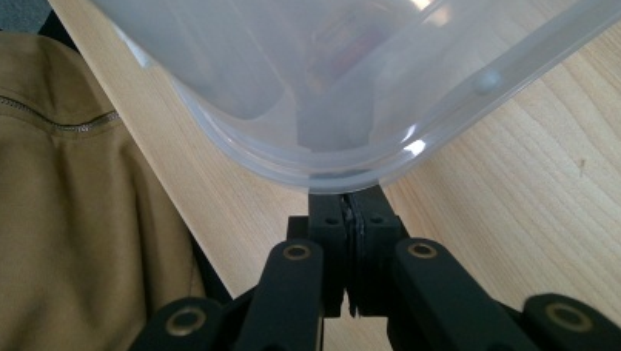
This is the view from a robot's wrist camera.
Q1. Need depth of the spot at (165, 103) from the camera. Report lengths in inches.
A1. 9.4

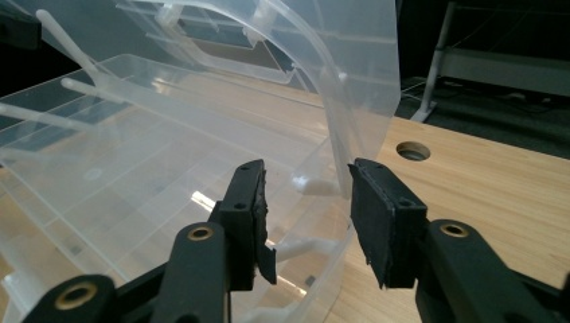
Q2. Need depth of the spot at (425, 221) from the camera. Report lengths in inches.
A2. 2.8

